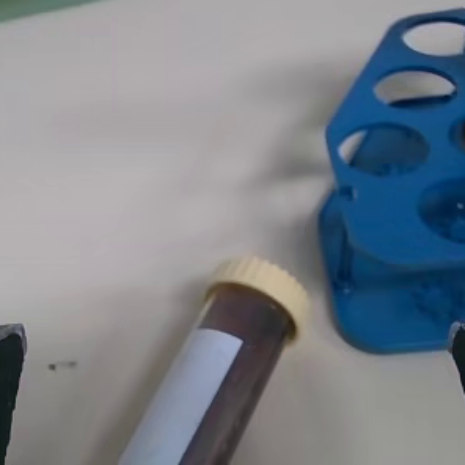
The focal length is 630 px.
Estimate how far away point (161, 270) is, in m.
0.234
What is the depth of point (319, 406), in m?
0.193
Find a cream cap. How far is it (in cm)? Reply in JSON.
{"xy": [264, 285], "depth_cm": 18.8}
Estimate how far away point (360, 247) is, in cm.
17.9
